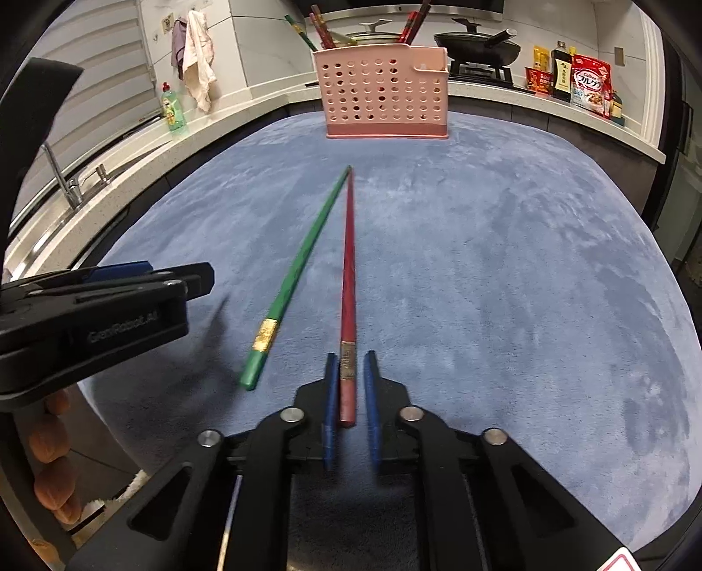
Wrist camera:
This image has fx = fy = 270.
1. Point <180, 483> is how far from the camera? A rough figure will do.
5 cm.
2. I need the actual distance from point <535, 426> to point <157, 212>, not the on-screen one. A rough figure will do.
44 cm.
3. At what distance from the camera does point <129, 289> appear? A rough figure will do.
6 cm.
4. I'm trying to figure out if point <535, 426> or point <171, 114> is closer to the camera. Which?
Point <535, 426>.
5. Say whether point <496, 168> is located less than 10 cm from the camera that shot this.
No.
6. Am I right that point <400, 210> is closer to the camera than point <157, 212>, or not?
Yes.
